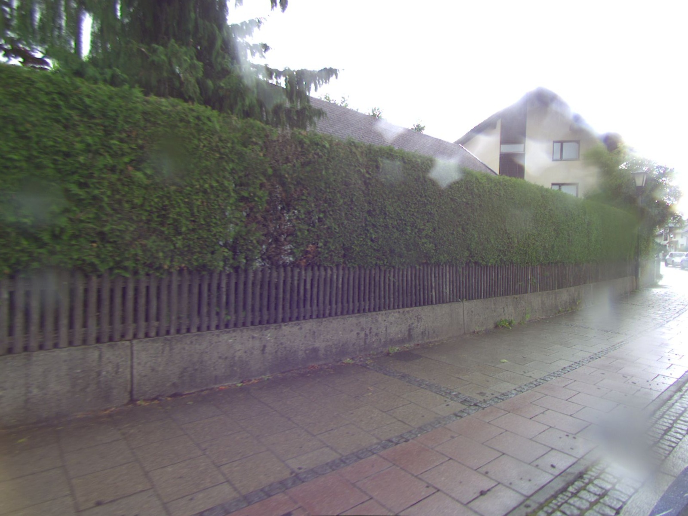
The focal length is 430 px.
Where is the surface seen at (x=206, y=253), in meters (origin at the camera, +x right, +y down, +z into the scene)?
(-1.25, -0.04, 3.94)

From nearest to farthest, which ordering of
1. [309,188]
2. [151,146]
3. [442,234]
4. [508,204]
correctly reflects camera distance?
[151,146] < [309,188] < [442,234] < [508,204]

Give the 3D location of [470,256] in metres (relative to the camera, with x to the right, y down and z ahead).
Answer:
(2.02, -0.03, 6.74)

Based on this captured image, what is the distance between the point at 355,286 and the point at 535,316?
4.74 m

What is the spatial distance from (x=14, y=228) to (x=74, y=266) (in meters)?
0.44

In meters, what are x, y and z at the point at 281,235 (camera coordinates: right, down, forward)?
(-0.68, -0.24, 4.72)

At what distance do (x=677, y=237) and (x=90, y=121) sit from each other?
97.5m

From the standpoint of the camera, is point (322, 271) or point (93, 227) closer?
point (93, 227)

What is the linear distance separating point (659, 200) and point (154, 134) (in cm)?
1858

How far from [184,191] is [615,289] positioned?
12.8 metres

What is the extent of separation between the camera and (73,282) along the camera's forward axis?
339 cm

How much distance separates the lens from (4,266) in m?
3.12

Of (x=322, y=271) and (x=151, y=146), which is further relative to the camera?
(x=322, y=271)

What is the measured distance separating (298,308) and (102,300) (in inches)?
73.2

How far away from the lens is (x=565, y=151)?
109ft

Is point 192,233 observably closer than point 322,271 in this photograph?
Yes

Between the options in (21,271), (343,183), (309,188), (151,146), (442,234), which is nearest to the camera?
(21,271)

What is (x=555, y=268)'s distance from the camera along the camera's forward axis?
356 inches

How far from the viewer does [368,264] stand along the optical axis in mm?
5336

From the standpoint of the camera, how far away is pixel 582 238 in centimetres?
1008

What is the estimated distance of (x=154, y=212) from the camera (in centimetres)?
365

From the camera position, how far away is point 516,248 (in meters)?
7.68

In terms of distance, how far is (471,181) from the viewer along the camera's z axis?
21.8 feet
